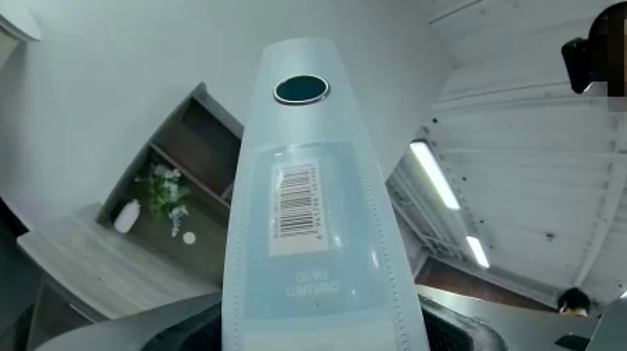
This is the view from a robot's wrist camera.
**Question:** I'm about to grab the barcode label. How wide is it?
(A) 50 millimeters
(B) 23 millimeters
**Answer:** (B) 23 millimeters

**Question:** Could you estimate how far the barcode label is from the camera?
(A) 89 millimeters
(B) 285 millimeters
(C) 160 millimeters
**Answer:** (A) 89 millimeters

